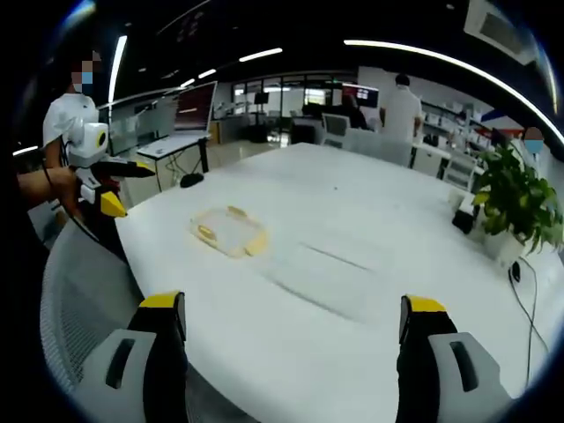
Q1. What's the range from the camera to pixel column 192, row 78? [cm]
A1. 432.6

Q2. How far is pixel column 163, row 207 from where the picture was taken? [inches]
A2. 18.9

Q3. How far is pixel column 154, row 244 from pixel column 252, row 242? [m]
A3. 0.236

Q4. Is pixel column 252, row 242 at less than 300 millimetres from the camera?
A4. No

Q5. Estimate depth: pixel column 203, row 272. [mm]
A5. 297

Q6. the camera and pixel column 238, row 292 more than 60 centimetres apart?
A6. No

